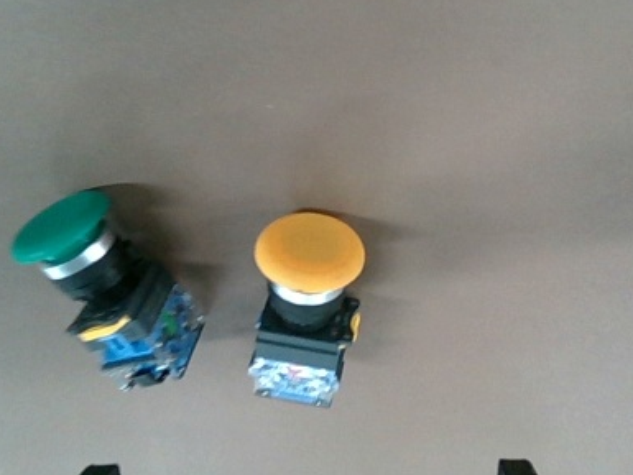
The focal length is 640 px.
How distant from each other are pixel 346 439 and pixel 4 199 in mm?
194

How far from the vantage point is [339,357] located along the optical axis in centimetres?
25.2

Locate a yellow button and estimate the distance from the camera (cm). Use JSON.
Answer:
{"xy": [306, 303], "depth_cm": 23.0}

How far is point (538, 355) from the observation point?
270mm

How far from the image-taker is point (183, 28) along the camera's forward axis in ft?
0.681

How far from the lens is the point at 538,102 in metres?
0.203

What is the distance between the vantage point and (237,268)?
0.268m

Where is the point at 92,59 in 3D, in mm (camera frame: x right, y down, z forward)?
(-75, -60, 220)

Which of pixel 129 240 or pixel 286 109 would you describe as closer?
pixel 286 109

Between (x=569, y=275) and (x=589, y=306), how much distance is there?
0.019 meters

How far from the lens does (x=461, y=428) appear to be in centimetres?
30.6

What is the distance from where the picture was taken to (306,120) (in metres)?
0.220

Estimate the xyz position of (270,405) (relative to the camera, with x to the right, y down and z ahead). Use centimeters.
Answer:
(-2.2, 8.3, 31.7)

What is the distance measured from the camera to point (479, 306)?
0.849 feet

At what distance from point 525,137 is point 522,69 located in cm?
2.4

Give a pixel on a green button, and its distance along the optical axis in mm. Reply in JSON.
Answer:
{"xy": [102, 286], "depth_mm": 245}

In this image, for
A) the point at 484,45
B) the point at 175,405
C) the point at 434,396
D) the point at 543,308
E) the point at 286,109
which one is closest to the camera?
the point at 484,45

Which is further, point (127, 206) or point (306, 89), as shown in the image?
point (127, 206)

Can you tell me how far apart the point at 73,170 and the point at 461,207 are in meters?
0.148
